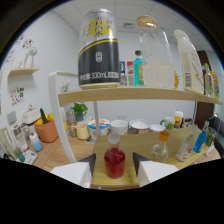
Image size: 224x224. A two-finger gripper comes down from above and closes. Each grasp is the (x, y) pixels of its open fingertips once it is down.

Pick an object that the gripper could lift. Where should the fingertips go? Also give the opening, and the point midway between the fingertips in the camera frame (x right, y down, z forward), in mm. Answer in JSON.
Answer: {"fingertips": [[99, 155], [127, 147]], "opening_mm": 48, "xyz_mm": [4, 60, 126]}

